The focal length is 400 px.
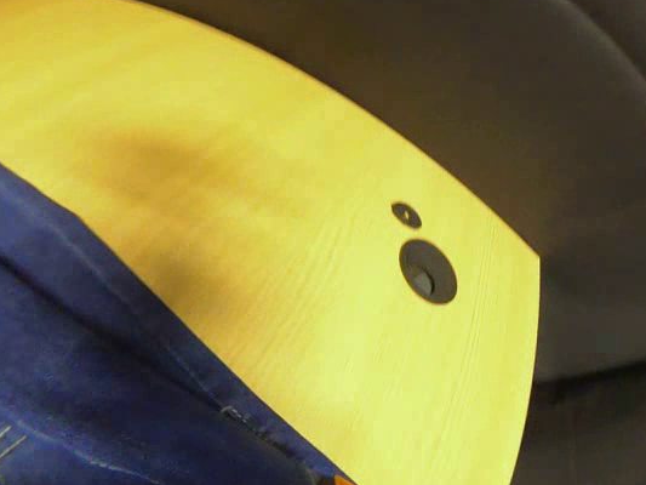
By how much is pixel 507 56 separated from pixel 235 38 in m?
0.242

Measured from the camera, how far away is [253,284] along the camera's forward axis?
0.185m

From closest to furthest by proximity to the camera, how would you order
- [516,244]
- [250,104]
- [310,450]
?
[310,450] < [250,104] < [516,244]

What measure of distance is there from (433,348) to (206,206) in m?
0.160

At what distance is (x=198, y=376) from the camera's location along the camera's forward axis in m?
0.137

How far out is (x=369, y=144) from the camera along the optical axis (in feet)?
1.006

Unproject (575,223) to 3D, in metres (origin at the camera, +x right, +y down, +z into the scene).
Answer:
(0.237, -0.032, 0.312)

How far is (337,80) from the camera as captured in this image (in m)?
0.322

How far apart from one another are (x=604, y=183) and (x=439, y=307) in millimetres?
198

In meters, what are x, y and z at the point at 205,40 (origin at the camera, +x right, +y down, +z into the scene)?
(-0.102, -0.217, 0.301)

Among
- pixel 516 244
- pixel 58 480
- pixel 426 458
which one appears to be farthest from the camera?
pixel 516 244

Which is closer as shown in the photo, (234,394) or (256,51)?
(234,394)

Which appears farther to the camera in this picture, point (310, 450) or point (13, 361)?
point (310, 450)

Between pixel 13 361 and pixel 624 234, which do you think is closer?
pixel 13 361

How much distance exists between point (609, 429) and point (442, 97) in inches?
18.20

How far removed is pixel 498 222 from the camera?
35.2 cm

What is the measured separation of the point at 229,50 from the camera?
306 mm

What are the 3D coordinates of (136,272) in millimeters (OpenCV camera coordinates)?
(-83, 12, 159)

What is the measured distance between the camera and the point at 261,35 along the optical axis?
1.011 feet

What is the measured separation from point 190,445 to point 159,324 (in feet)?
0.184

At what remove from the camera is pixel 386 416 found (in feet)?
0.579

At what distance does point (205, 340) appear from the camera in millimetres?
157

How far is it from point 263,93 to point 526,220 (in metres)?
0.269
